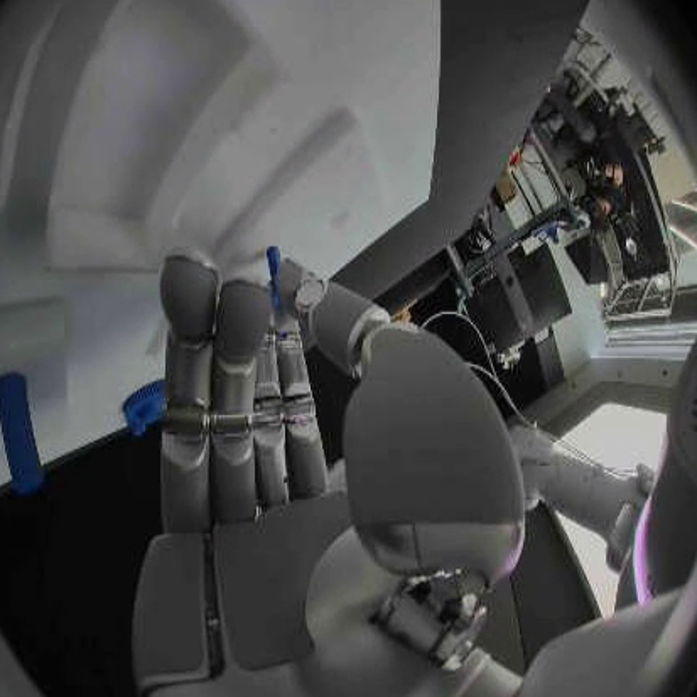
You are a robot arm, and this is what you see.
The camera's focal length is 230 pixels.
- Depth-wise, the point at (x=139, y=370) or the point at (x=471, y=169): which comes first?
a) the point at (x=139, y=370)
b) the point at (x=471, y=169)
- a)
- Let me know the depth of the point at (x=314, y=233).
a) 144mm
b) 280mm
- a)
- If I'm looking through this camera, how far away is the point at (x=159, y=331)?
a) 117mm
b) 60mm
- a)
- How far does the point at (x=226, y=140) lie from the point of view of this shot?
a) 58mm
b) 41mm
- a)
